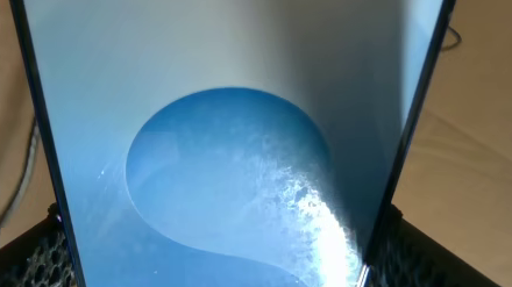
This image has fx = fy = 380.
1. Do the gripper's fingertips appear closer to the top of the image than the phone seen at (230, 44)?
No.
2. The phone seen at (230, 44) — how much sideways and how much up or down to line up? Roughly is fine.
Adjust 0cm to the right and 5cm up.
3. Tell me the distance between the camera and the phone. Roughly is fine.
Roughly 7cm.
